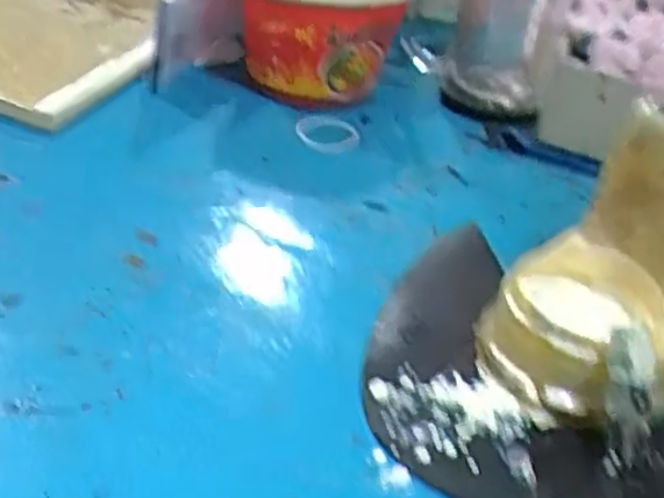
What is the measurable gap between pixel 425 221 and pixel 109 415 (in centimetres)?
23.8

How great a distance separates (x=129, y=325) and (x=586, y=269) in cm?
22.7

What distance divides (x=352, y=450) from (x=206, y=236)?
17.0 centimetres

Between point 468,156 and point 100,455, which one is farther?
point 468,156

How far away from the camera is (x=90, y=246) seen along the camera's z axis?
0.432 m

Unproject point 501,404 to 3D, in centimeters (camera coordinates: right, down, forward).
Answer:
(7.8, 7.2, 37.7)

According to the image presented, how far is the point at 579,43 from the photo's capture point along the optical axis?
62.8cm

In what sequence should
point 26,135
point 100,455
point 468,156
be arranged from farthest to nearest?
1. point 468,156
2. point 26,135
3. point 100,455

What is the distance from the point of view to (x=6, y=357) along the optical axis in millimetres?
357

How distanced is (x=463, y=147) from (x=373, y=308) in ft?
0.681

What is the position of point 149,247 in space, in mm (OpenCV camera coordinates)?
(-102, -1, 445)

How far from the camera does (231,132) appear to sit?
0.569 meters

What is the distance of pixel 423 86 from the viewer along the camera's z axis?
646 mm

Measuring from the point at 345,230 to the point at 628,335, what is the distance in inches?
7.39

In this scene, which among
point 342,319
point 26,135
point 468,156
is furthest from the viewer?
point 468,156

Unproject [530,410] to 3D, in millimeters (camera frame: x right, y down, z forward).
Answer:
(91, 74, 374)

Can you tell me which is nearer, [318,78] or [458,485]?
[458,485]

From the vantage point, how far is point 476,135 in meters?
0.607

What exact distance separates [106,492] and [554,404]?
0.653ft

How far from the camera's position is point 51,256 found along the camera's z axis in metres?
0.420

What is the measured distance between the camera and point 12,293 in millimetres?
392

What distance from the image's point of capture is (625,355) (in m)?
0.345

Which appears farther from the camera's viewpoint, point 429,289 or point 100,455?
point 429,289
